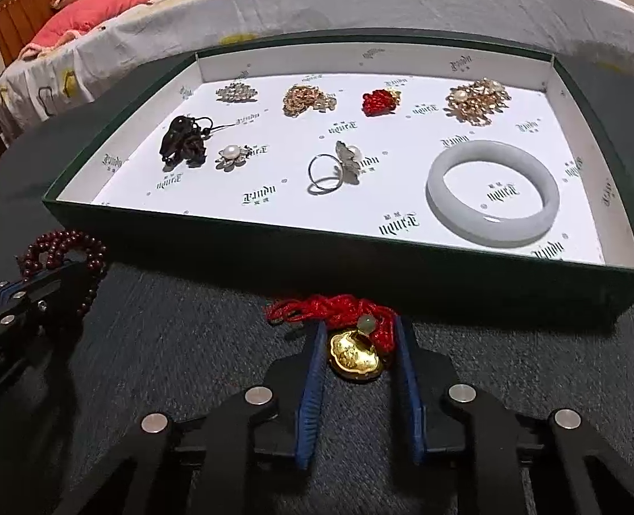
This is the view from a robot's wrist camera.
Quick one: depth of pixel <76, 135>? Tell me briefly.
Roughly 0.314 metres from the viewpoint.
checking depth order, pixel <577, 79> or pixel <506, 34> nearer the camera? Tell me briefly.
Pixel <577, 79>, I think.
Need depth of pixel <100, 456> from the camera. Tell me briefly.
Estimated at 0.112 metres.
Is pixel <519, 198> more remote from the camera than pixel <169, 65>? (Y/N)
N
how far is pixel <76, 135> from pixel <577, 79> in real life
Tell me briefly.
About 0.558 metres, straight-line.
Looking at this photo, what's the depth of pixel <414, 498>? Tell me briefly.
0.090 metres, roughly.
